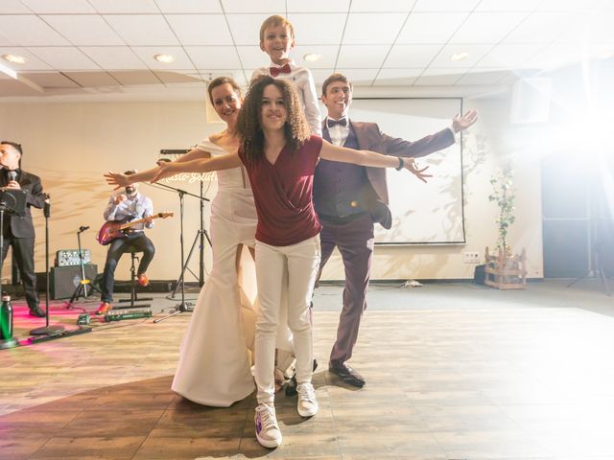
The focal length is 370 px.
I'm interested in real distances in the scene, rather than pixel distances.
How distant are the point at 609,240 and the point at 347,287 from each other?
16.4 feet

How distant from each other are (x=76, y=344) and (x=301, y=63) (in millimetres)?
4308

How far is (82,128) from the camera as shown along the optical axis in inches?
241

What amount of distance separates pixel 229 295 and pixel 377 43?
392 cm

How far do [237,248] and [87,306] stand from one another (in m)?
3.65

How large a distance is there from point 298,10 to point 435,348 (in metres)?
3.46

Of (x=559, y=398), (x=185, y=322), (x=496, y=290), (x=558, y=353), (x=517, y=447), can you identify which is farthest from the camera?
(x=496, y=290)

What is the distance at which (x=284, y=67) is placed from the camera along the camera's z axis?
2053 millimetres

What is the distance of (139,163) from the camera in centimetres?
614

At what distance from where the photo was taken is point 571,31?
4301mm

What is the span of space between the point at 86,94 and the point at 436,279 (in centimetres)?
632

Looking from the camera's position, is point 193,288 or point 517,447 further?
point 193,288

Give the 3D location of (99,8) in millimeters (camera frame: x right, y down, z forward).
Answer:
(-2054, -2196, 3686)

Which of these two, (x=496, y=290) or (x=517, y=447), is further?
(x=496, y=290)

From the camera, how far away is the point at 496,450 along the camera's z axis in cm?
145

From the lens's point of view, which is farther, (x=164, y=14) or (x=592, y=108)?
(x=592, y=108)

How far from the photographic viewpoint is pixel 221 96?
1912mm

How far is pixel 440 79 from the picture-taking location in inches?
221

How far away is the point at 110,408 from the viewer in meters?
1.84

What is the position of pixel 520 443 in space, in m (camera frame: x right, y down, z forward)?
(0.86, 0.86, 1.50)

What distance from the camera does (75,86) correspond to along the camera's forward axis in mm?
5680

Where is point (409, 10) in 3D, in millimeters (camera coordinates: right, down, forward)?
(1053, -2268, 3840)

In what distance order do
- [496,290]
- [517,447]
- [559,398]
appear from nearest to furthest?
1. [517,447]
2. [559,398]
3. [496,290]
